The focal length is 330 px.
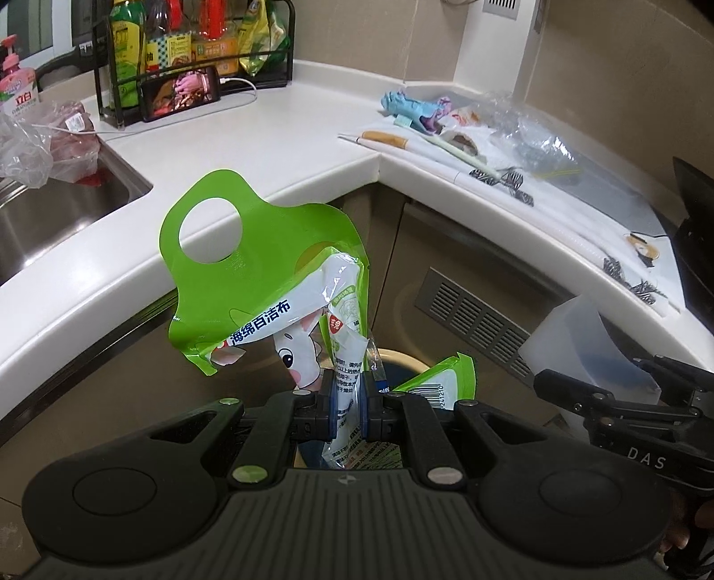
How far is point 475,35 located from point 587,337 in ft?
2.341

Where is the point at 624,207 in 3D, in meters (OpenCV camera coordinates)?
(0.448, -0.160, 0.394)

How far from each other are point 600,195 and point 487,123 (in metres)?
0.214

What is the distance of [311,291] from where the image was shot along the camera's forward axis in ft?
0.445

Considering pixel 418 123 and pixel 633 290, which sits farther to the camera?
pixel 418 123

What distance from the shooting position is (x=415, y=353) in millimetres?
530

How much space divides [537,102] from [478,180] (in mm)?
588

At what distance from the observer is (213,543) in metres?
0.040

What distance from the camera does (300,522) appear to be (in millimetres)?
48

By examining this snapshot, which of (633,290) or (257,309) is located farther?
(633,290)

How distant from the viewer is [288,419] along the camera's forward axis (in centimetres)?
8.6

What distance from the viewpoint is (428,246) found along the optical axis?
0.416m

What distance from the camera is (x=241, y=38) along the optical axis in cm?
46.6

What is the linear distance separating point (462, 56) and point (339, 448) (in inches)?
31.22

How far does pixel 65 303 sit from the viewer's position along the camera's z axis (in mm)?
167

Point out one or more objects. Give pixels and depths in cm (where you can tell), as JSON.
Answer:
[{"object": "sink", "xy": [58, 214]}, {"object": "white L-shaped counter", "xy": [285, 147]}, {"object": "round bin", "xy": [401, 362]}, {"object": "vent grille", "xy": [472, 321], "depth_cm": 42.0}]

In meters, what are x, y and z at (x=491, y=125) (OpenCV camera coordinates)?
(0.205, -0.262, 0.406)

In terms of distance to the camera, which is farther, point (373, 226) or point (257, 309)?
point (373, 226)
